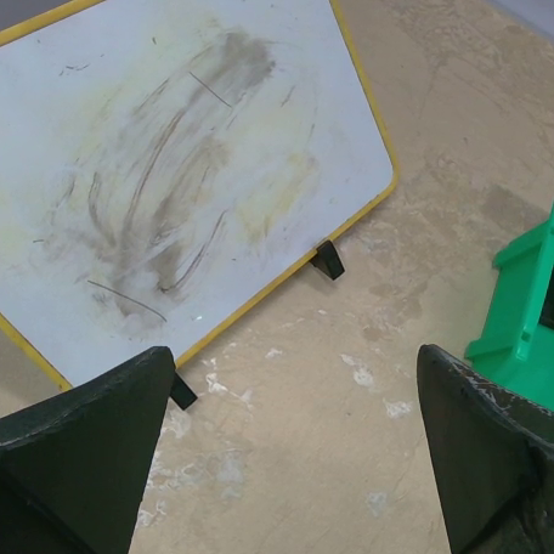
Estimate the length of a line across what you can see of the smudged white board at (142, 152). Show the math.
True span: about 20.2 cm
Edges: (81, 12), (218, 325)
Span in the image = sqrt((218 - 81)^2 + (325 - 12)^2) = 342 px
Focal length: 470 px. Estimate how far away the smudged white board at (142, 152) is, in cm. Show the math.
Distance from the camera = focal length * true span / span in the image = 470 * 20.2 / 342 = 27.8 cm
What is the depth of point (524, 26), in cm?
53.2
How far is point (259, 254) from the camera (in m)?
0.34
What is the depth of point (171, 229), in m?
0.30
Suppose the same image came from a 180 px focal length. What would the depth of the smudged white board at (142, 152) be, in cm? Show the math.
Distance from the camera = focal length * true span / span in the image = 180 * 20.2 / 342 = 10.6 cm
